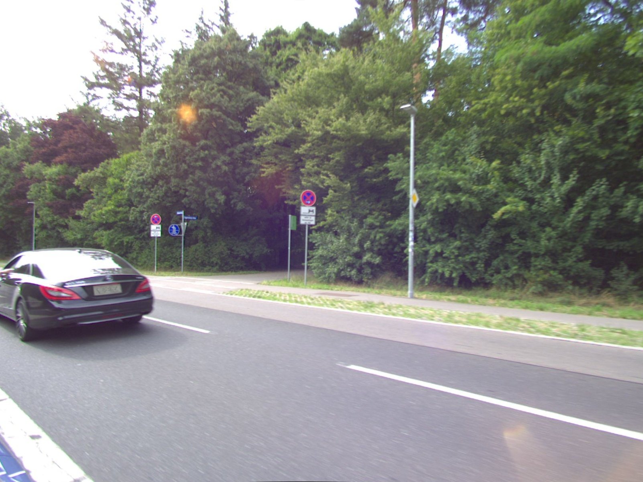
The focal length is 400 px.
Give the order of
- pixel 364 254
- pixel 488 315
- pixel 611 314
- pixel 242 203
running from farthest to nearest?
pixel 242 203 → pixel 364 254 → pixel 611 314 → pixel 488 315

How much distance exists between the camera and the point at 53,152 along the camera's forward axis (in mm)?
36702

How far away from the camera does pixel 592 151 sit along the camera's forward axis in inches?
485

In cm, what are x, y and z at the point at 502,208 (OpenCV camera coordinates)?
(568, -99, 1287)

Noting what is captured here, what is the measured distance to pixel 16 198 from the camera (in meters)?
36.6

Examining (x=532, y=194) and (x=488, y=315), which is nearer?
(x=488, y=315)

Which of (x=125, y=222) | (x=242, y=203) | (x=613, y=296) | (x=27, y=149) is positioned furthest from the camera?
(x=27, y=149)

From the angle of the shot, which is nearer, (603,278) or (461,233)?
(603,278)

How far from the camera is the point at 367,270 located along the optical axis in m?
14.9

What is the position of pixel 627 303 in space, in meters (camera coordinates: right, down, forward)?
(7.97, 1.57, 10.88)

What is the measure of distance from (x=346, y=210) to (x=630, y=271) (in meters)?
9.36

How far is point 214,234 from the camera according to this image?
90.8 feet

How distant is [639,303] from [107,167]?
3190 centimetres

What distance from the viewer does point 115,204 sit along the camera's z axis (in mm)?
28125

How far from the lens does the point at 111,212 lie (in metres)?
27.4

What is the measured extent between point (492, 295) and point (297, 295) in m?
5.82

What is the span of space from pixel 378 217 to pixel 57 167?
36.5 metres

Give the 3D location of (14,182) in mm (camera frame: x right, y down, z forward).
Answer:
(-29747, -5527, 37442)

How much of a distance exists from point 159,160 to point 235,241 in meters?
6.74

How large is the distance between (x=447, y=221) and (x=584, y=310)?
5.25 metres

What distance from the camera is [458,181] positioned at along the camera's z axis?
12971mm

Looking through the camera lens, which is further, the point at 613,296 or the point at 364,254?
the point at 364,254

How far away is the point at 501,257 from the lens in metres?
13.8
